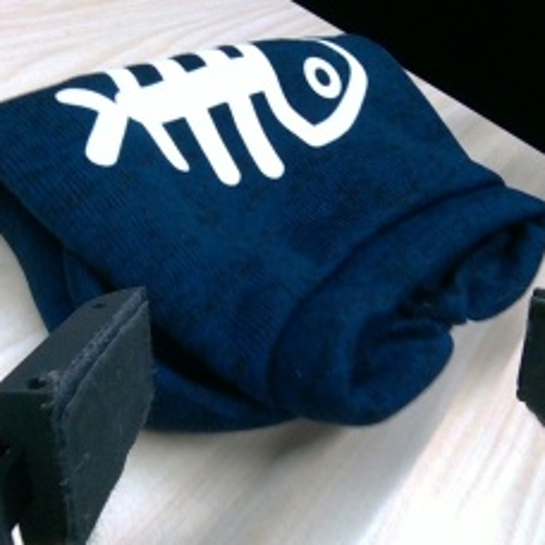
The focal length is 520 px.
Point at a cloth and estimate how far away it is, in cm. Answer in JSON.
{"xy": [247, 178], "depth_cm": 20.1}
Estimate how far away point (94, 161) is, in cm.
15.9
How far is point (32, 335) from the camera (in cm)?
16.9
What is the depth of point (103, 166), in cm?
15.9
